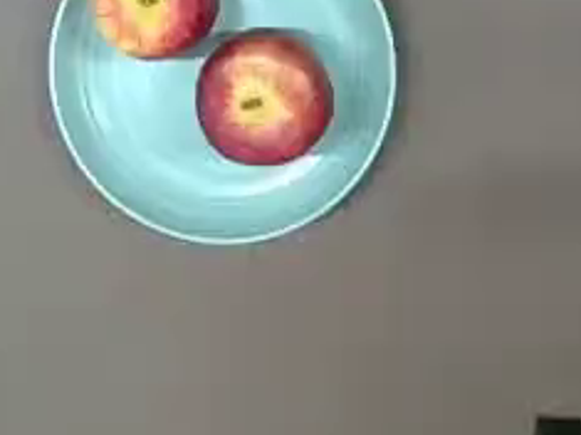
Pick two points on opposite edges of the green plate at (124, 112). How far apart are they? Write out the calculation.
Physical size ≈ 20.0 cm
Endpoints: (50, 70), (394, 70)
Apparent size = 394 - 50 = 344 px
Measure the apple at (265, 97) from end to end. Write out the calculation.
Physical size ≈ 7.3 cm
Endpoints: (196, 97), (332, 97)
Apparent size = 332 - 196 = 136 px
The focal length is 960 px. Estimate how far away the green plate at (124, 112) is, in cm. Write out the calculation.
Distance from the camera = focal length · physical size / apparent size = 960 · 20.0 / 344 = 55.8 cm
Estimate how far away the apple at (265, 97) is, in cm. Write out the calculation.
Distance from the camera = focal length · physical size / apparent size = 960 · 7.3 / 136 = 51.5 cm
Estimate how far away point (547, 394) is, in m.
0.59
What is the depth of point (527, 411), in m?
0.59
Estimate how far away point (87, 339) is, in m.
0.60
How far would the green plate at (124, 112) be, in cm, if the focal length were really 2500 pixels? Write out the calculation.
Distance from the camera = focal length · physical size / apparent size = 2500 · 20.0 / 344 = 145.3 cm
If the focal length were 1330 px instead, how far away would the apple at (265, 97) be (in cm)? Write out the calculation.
Distance from the camera = focal length · physical size / apparent size = 1330 · 7.3 / 136 = 71.4 cm
